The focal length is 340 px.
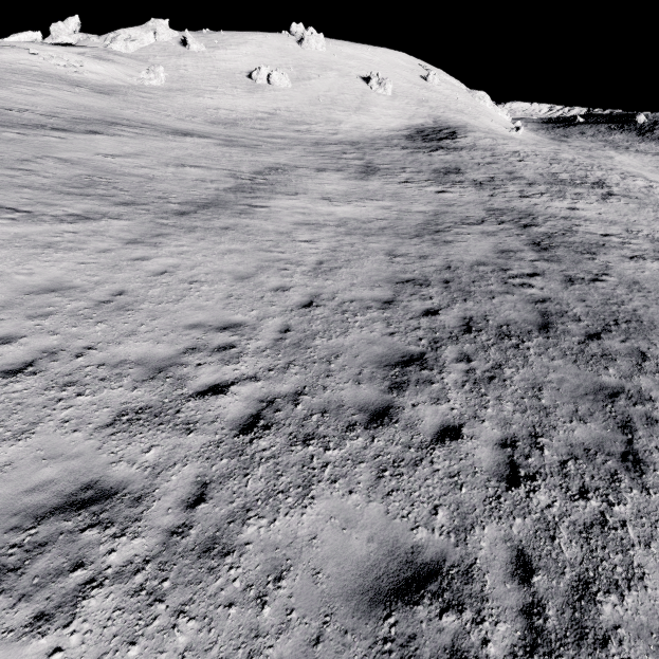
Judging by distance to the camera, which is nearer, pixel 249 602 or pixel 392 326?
pixel 249 602

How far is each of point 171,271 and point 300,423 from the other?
629cm

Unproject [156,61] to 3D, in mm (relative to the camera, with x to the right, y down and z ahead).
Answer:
(-32152, -49626, 63131)

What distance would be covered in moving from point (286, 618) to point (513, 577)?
104 inches

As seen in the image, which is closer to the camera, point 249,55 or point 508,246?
point 508,246

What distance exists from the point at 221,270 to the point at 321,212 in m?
7.73

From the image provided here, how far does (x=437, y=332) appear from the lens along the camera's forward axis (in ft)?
27.1

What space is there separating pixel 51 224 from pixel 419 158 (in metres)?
33.2

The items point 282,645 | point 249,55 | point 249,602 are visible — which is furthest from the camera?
point 249,55

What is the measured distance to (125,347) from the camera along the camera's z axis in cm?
665

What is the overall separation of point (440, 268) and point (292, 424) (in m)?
8.47

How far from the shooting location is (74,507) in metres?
4.17

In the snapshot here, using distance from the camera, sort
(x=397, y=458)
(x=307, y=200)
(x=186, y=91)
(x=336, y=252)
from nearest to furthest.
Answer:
1. (x=397, y=458)
2. (x=336, y=252)
3. (x=307, y=200)
4. (x=186, y=91)

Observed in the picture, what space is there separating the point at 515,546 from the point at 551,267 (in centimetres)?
1144

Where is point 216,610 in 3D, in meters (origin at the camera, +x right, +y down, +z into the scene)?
(-1.16, 2.89, 3.48)

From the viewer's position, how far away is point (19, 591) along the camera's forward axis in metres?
3.45

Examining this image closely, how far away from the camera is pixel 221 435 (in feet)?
17.4

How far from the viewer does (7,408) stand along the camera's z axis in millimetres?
5175

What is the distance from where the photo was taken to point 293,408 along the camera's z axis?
5866 mm

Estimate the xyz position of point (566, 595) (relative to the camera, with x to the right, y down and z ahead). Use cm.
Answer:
(269, 301, 381)

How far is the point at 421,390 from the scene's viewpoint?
21.3 ft

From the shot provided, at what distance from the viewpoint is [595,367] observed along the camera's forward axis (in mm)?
7513

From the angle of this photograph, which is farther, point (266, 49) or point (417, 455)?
point (266, 49)
